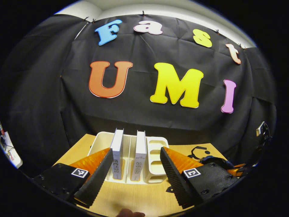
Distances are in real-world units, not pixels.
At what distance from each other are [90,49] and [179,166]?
80.6 cm

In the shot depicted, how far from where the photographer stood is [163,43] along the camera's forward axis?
0.488 m

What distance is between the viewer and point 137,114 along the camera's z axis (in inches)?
23.52

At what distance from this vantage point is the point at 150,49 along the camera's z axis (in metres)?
0.503

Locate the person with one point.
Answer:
[129,213]

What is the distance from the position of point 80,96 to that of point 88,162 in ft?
2.063

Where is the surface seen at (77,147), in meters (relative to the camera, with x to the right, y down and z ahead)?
(-0.404, 0.273, 0.435)

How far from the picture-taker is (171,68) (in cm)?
53.2

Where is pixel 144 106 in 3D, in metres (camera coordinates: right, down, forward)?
(0.001, -0.014, 0.589)

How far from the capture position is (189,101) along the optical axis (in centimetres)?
57.5

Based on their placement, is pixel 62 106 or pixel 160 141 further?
pixel 62 106

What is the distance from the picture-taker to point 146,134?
0.625 metres

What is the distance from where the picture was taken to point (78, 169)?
0.193 ft

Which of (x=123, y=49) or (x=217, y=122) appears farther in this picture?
(x=217, y=122)

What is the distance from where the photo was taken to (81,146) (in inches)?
18.00

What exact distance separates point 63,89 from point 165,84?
735 mm

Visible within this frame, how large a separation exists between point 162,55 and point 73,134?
973 mm

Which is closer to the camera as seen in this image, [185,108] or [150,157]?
[150,157]
